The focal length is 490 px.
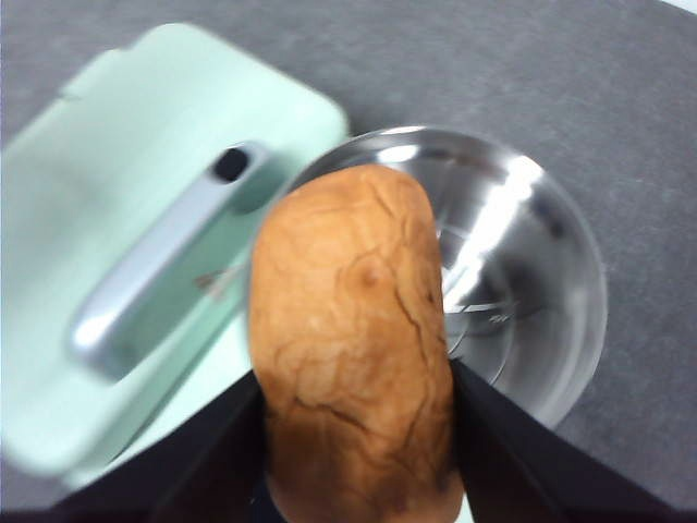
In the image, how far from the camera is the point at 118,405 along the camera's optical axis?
0.244 metres

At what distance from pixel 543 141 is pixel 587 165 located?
0.039 meters

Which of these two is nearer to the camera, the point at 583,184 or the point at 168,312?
the point at 168,312

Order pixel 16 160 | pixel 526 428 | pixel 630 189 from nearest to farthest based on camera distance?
pixel 526 428 → pixel 16 160 → pixel 630 189

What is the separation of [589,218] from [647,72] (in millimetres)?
160

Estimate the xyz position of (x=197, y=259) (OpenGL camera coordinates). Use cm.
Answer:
(-8.5, 0.0, -26.1)

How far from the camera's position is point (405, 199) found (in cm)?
11.4

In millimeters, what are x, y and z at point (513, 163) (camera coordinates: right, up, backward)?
(71, 44, -223)

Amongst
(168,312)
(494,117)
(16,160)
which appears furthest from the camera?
(494,117)

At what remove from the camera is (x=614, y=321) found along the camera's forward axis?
1.145 feet

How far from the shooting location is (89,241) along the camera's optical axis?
0.269 metres

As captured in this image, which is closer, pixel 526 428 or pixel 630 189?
pixel 526 428

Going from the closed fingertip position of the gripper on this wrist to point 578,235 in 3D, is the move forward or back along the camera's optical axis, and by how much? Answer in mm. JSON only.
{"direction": "forward", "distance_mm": 92}

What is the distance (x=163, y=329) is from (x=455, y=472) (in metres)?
0.189

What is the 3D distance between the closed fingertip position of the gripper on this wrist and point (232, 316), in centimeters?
18.3

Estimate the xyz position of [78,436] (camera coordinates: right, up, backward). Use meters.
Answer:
(-0.134, -0.085, -0.238)

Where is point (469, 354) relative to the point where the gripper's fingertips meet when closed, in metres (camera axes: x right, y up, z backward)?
(0.057, -0.019, -0.129)

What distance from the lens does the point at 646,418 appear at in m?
0.325

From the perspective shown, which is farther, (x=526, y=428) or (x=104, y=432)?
(x=104, y=432)

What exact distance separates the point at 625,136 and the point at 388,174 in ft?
1.203

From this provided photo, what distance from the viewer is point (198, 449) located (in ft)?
0.266

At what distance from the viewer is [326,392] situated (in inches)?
3.79

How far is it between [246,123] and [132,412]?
0.568 ft

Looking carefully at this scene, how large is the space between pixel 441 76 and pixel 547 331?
28.1 cm

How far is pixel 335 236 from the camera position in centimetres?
10.0

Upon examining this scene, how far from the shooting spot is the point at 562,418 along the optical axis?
19.9 cm

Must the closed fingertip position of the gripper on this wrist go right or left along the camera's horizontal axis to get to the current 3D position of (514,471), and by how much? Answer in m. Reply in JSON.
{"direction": "right", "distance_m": 0.024}
